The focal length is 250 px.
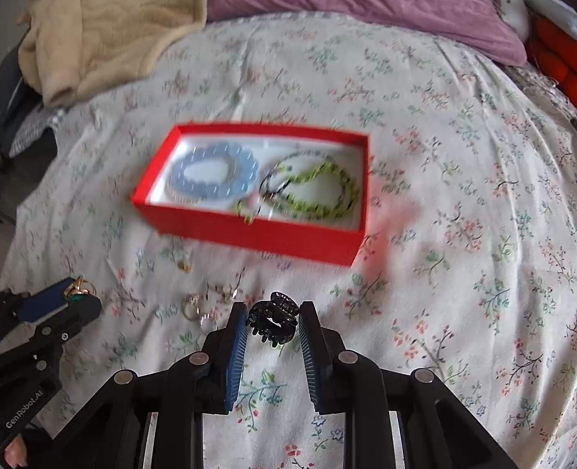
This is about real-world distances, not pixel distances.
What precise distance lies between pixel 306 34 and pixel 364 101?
0.165 meters

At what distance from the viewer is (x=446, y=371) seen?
0.146 metres

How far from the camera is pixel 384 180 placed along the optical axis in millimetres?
231

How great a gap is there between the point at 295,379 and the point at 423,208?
0.596 ft

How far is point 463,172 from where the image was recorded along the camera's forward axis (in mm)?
221

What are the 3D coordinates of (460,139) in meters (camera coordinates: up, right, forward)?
(0.114, 0.205, 0.235)

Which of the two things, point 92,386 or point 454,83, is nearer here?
point 92,386

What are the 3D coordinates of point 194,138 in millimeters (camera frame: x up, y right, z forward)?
(93, -89, 221)

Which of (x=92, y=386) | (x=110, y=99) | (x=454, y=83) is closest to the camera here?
(x=92, y=386)

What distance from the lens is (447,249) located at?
18.9 centimetres

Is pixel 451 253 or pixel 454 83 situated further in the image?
pixel 454 83

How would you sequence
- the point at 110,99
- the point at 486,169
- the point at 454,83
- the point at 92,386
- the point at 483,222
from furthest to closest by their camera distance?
the point at 110,99 > the point at 454,83 > the point at 486,169 > the point at 483,222 > the point at 92,386

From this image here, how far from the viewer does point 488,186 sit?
211 millimetres

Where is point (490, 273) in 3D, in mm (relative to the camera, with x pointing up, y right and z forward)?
(-33, 183, 174)

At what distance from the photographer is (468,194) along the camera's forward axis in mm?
211

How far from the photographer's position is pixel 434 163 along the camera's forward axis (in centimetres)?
22.8

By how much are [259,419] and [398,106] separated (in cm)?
35.4

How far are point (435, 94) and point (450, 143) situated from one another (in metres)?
0.093

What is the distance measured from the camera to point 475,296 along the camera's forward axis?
0.551ft

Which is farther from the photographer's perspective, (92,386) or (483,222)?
(483,222)

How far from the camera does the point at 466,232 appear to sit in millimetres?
194

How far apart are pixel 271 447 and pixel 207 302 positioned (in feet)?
0.417

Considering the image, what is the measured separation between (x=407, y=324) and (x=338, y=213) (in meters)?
0.097
